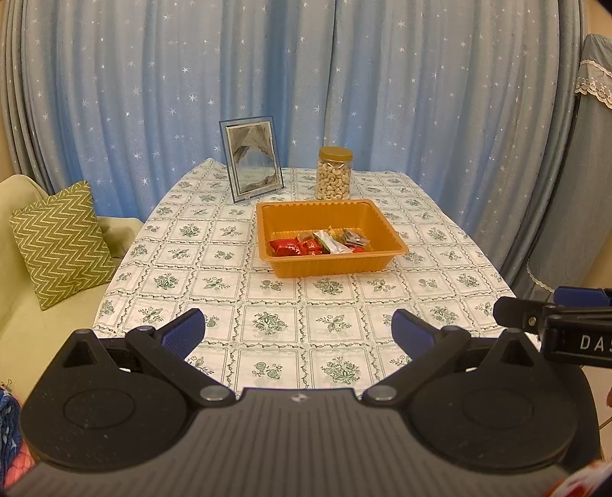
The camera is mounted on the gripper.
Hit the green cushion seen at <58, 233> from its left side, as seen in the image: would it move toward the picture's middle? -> yes
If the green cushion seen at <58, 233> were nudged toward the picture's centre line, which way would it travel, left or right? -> right
